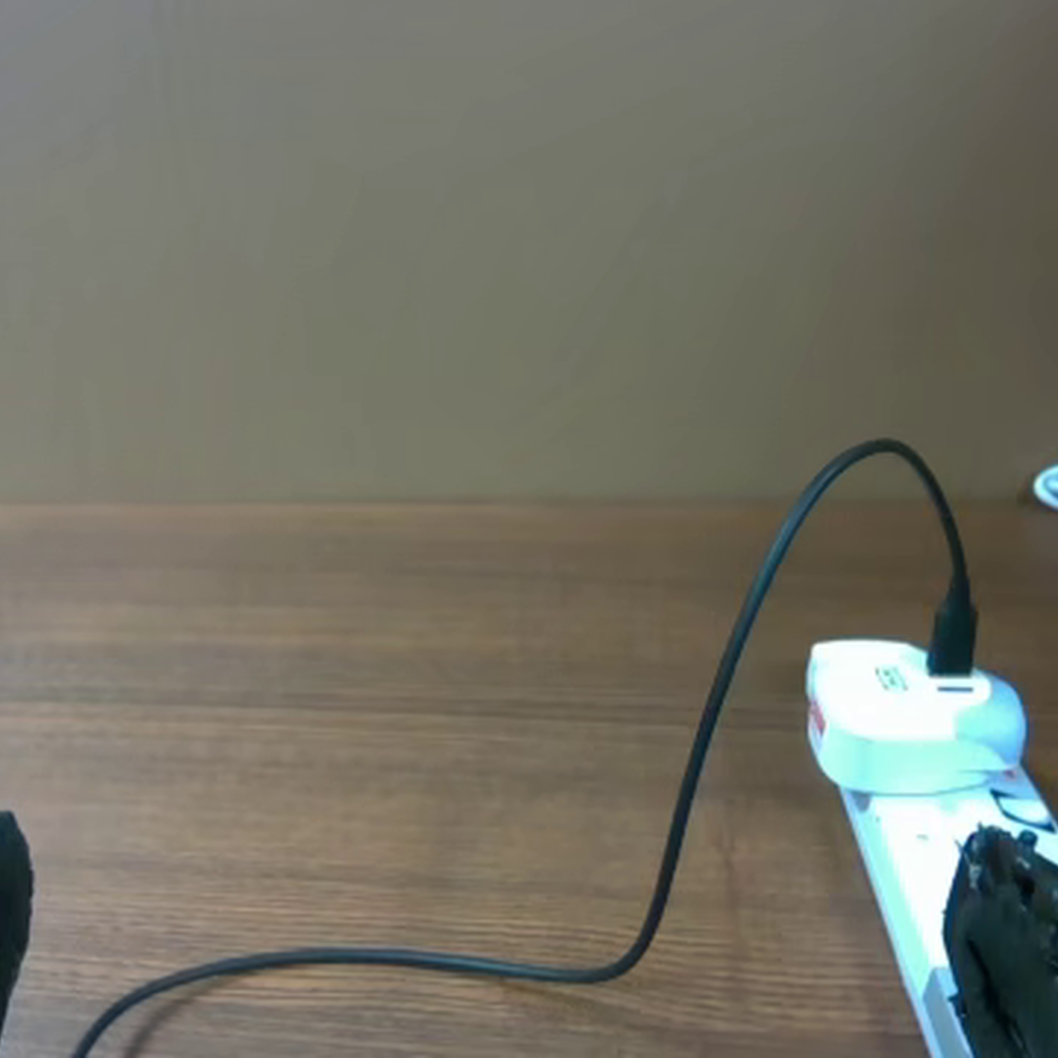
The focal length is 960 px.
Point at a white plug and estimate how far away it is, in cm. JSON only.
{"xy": [915, 733], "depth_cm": 31.9}
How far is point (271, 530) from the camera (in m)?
0.60
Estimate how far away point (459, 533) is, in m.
0.59
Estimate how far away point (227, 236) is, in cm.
57.3
